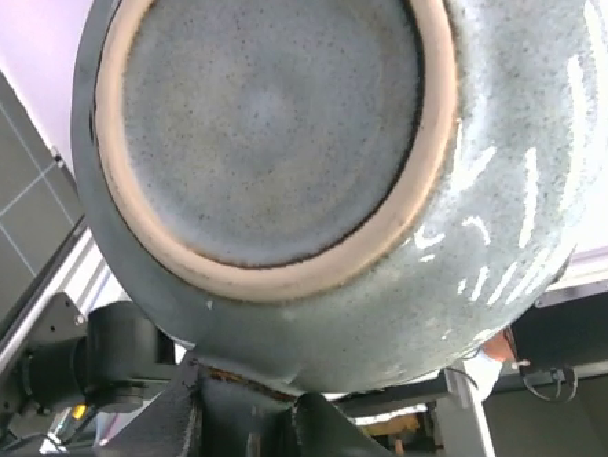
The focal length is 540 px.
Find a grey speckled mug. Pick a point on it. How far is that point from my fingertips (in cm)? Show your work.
Where the fingertips would meet: pixel (242, 361), depth ≈ 14.9 cm
Grey speckled mug: pixel (337, 160), depth ≈ 8.6 cm
Ahead = object depth − fingertip depth = 8.6 − 14.9 = -6.3 cm
Right of the fingertips ≈ 1.7 cm
Down from the fingertips ≈ -4.0 cm
Straight-line distance = √(ahead² + right² + down²) = √((-6.3)² + 1.7² + (-4.0)²) = 7.7 cm
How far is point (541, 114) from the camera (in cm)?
7.9
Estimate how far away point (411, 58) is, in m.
0.077
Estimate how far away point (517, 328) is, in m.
0.869
